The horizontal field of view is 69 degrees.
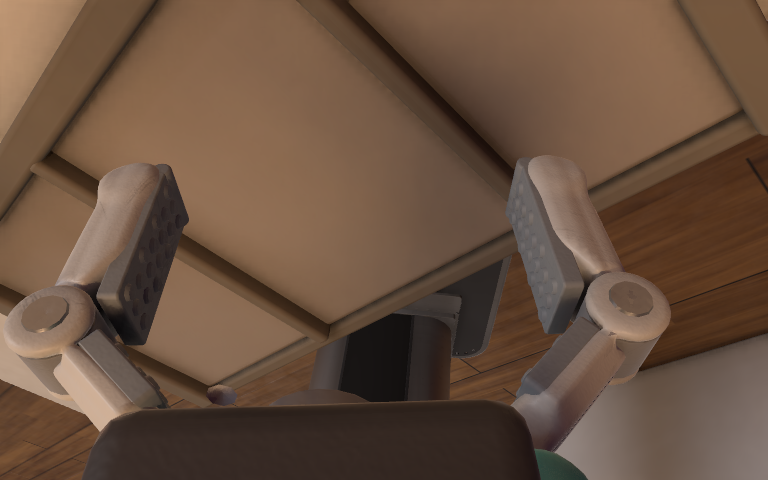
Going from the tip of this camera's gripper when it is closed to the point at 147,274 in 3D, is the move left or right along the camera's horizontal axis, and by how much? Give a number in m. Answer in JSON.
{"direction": "left", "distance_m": 0.035}

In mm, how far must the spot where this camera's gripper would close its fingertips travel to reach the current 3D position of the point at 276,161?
252

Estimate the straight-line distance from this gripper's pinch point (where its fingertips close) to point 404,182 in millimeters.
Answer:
245

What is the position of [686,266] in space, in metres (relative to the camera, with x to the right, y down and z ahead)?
(0.782, 0.068, 1.441)

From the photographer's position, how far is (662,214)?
132.2 centimetres

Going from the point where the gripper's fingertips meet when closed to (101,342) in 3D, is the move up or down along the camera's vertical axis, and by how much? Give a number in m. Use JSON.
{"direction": "down", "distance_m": 0.027}

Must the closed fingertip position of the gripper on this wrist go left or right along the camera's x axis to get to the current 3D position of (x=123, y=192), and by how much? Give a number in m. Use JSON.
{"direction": "left", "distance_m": 0.041}

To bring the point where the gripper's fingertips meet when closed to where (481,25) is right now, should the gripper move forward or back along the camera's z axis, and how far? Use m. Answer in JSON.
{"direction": "forward", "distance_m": 0.161}

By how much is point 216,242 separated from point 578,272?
0.370m

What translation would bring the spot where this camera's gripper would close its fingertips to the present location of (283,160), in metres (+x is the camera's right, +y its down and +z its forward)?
(-0.057, -0.040, 0.240)

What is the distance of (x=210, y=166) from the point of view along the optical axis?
1.214ft

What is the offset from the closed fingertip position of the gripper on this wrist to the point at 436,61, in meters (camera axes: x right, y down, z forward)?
(0.036, -0.084, 0.178)

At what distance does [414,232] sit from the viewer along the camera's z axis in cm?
39.5

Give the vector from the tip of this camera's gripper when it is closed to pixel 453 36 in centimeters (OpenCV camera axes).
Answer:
(4.4, -9.3, 16.7)

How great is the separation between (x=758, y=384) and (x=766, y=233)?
480 millimetres

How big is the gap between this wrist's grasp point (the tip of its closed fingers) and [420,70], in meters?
0.202

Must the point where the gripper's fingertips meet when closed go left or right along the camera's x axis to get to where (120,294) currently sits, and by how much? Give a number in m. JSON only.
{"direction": "left", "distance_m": 0.035}

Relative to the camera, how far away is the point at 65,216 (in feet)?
1.388

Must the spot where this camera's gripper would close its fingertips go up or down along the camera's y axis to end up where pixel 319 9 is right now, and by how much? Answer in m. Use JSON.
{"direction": "up", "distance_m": 0.099}

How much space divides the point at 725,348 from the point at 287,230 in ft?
5.536
